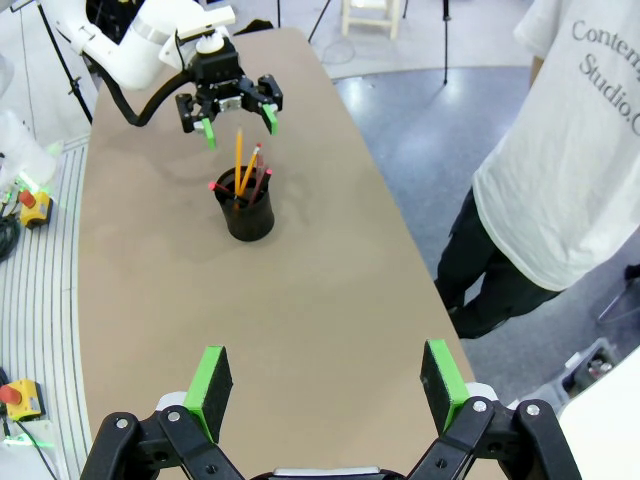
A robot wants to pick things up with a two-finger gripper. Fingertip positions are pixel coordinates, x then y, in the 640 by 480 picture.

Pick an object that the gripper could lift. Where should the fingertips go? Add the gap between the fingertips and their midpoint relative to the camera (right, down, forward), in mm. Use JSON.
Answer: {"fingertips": [[231, 179], [272, 200]], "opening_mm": 80, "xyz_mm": [-105, -88, 540]}

